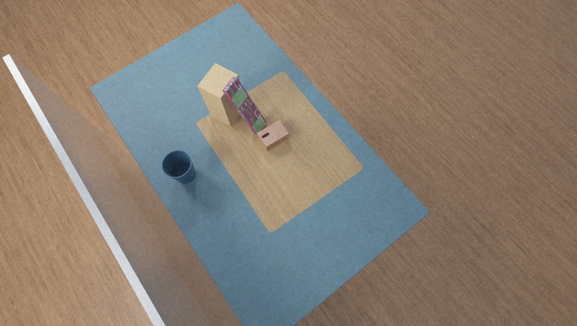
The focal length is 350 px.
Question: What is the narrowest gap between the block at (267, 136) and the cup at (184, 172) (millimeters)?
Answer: 228

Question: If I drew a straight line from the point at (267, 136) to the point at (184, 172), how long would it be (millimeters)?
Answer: 295

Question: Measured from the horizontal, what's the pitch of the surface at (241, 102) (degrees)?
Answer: 67

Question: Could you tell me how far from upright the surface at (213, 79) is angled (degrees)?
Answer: 90

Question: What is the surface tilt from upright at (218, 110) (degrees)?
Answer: 0

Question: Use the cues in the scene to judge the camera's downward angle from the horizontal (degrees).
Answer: 70

